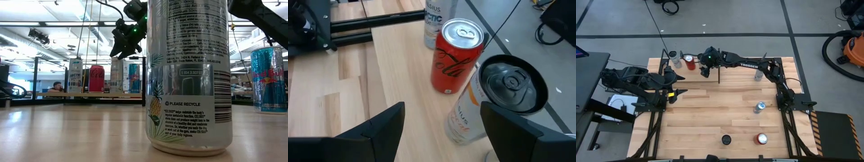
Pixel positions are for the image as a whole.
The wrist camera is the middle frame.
i need the depth for the red Coca-Cola can located at (457, 53)
In cm, please.
Roughly 18 cm
Is the red Coca-Cola can located at (457, 53) left or right of the gripper, and by how much? In cm, please.
2 cm right
